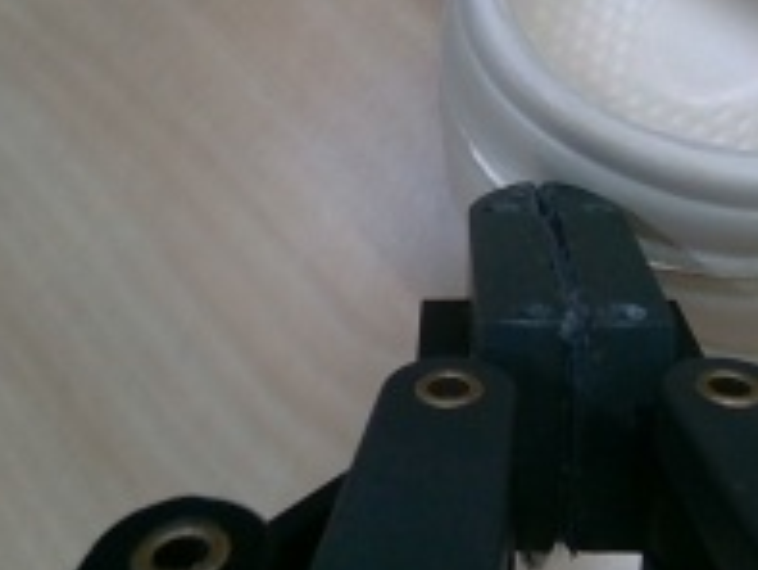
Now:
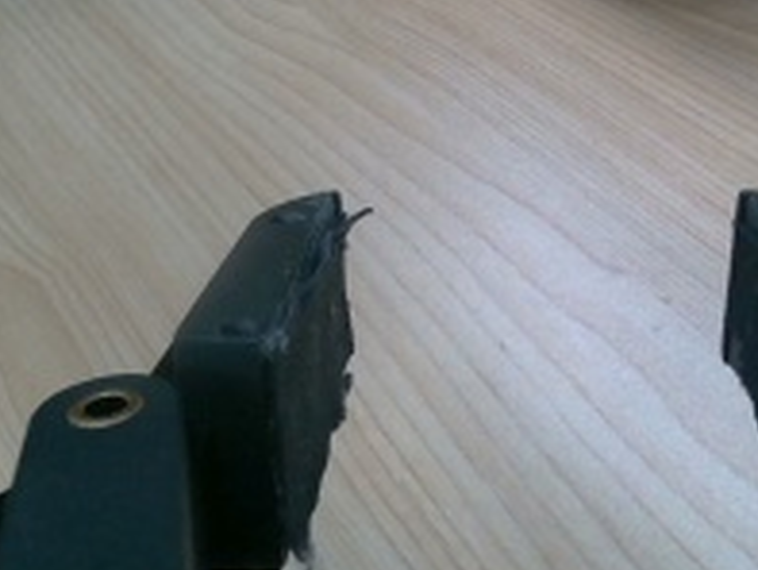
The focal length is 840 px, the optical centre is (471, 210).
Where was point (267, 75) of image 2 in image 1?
hidden
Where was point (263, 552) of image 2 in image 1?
on the gripper
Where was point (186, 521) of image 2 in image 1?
on the gripper
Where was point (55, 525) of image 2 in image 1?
on the gripper
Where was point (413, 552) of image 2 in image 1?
out of view
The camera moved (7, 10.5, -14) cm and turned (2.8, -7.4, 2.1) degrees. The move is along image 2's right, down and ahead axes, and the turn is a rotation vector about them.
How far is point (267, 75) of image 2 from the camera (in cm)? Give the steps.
Same point in image 1: hidden, so can't triangulate
Depth: about 27.7 cm
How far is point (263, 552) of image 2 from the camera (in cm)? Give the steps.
Same point in image 1: it moves with the camera, so can't triangulate
Depth: about 7.5 cm
